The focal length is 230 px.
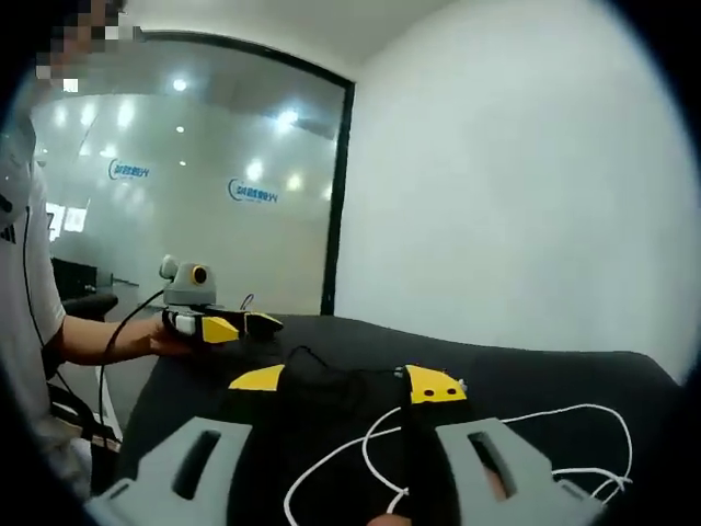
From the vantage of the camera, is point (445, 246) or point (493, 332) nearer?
point (493, 332)

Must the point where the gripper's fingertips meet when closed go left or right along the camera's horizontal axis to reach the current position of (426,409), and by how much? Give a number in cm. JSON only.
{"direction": "right", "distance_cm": 1.7}

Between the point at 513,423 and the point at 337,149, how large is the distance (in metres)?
1.360

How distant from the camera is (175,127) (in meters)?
0.726

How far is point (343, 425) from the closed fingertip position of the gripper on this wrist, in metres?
0.114

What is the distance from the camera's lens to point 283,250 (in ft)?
3.407

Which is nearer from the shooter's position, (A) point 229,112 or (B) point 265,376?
(B) point 265,376

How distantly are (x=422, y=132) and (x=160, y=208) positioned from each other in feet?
3.669

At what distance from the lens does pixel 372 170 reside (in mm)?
987

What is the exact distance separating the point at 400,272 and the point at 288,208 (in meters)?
0.608

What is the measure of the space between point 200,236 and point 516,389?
109.1 cm

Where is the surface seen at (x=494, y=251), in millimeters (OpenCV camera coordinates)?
(378, -24, 513)

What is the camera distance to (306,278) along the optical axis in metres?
1.099

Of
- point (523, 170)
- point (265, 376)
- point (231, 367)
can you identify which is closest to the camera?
point (265, 376)

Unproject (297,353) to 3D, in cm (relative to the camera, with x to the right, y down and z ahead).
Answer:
(-10.0, 18.0, 41.6)

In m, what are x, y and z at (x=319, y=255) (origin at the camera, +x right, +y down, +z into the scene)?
(-0.146, -0.025, 1.138)

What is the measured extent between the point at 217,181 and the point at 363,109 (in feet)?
2.913

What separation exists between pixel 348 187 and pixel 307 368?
973 millimetres

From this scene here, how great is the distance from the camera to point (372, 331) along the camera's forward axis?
721mm

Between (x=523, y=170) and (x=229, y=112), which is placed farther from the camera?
(x=229, y=112)

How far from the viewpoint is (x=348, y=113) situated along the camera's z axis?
1.240m

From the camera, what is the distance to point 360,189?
3.456 ft

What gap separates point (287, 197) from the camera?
41.49 inches

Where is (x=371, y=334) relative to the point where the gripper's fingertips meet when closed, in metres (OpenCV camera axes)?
(0.058, 0.164, 0.533)

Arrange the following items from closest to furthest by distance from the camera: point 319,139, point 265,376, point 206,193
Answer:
point 265,376, point 206,193, point 319,139

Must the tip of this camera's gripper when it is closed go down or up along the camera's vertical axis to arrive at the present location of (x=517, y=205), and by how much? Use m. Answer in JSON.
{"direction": "up", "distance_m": 0.196}

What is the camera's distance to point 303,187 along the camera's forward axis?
1.103m
